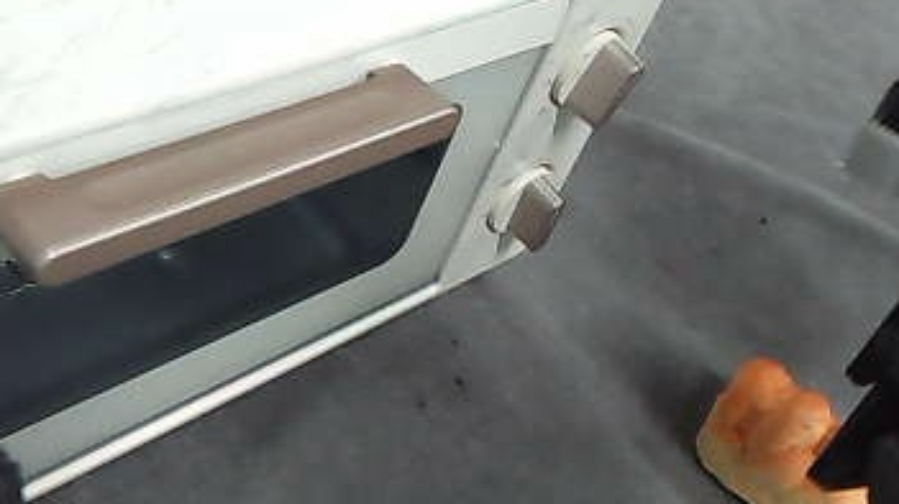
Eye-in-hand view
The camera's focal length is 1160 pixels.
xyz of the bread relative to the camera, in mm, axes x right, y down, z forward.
(141, 100, 513)
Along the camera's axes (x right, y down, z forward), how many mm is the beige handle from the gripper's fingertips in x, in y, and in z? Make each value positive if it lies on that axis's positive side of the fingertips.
(-89, -24, 149)
